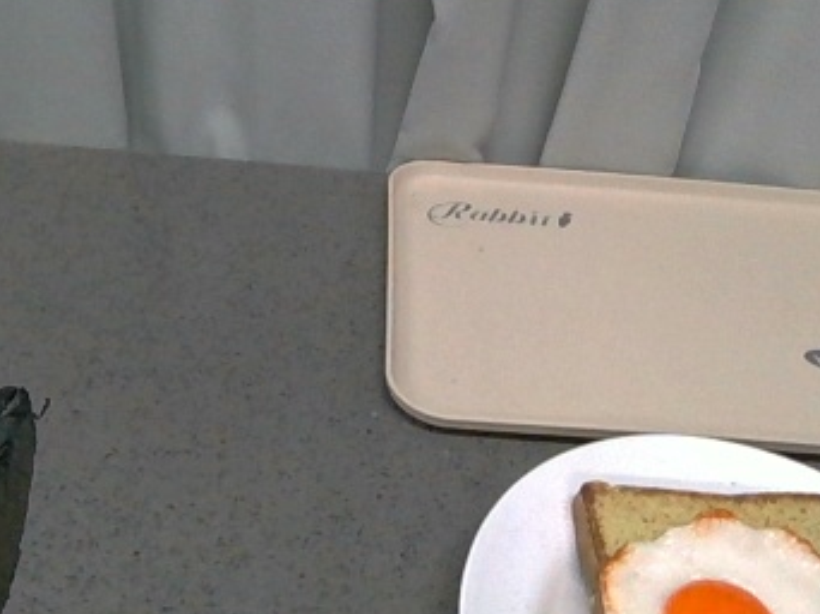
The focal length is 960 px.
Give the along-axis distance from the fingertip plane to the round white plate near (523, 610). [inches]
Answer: 6.9 inches.
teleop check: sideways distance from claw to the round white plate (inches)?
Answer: 2.5 inches to the right.
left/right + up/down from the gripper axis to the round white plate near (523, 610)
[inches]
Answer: 2.5 inches to the right, then 9.7 inches down.
